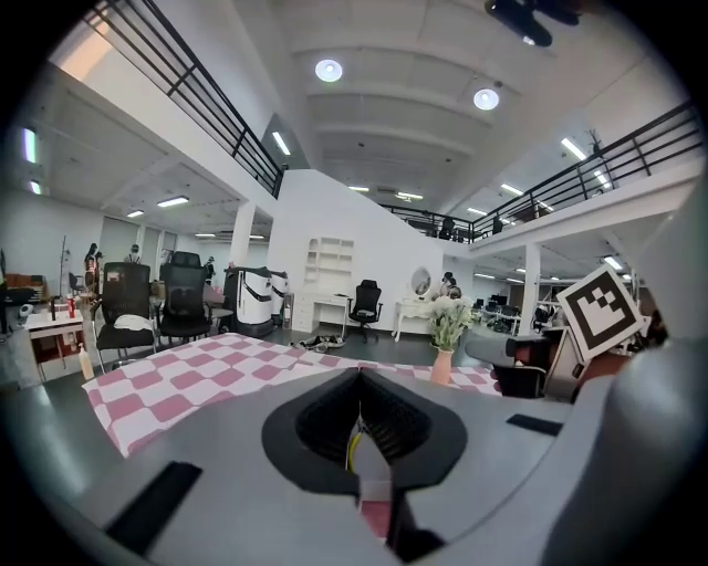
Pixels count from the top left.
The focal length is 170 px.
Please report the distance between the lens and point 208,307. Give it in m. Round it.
1.42 m.
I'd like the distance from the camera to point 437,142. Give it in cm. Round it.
409 cm.
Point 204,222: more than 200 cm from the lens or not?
Yes.
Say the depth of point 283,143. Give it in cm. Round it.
423 cm.
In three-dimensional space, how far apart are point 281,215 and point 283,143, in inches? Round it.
129 in.
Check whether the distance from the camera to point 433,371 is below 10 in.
No.
